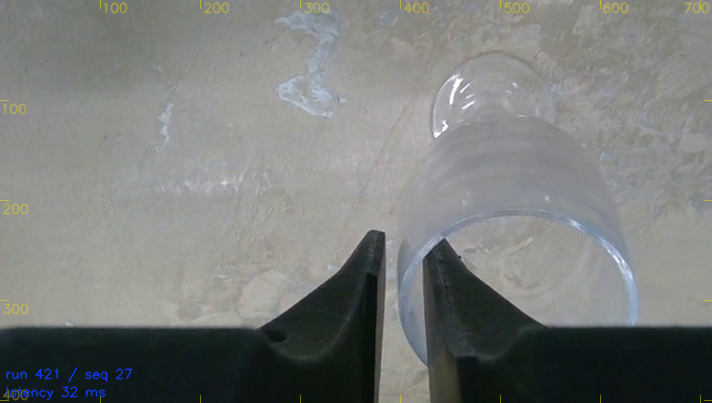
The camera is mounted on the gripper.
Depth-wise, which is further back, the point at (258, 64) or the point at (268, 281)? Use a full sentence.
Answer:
Comparing the point at (268, 281) and the point at (258, 64), the more distant object is the point at (268, 281).
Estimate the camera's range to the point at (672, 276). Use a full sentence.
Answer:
From where the picture was taken, the point at (672, 276) is about 0.326 metres away.
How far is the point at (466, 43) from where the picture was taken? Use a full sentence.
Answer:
The distance between the lens and the point at (466, 43) is 0.269 metres.
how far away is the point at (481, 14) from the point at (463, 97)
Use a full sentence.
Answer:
Taking depth into account, the point at (463, 97) and the point at (481, 14) are 0.046 metres apart.
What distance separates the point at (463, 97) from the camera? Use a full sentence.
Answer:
The camera is separated from the point at (463, 97) by 0.282 metres.
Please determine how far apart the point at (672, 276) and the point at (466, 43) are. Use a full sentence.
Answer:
In the real scene, the point at (672, 276) and the point at (466, 43) are separated by 0.217 metres, point to point.
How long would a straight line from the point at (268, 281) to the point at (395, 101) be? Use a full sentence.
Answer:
The distance from the point at (268, 281) to the point at (395, 101) is 0.143 metres.
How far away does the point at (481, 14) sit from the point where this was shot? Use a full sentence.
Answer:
From the lens, the point at (481, 14) is about 0.263 metres away.
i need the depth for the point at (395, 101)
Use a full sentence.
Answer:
Relative to the camera, the point at (395, 101) sits at a depth of 0.284 metres.
